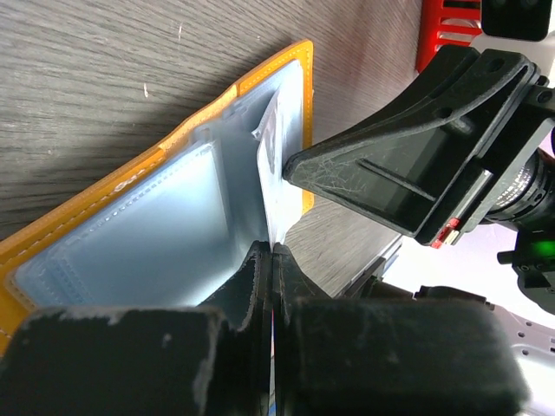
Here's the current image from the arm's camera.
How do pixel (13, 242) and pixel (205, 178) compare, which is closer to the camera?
I'd say pixel (13, 242).
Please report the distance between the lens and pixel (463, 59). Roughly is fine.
About 0.18 m from the camera.
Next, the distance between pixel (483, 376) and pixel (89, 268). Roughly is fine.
roughly 0.10 m
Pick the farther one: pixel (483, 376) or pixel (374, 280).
I think pixel (374, 280).
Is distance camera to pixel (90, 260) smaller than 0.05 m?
No
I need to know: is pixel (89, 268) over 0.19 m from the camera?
No
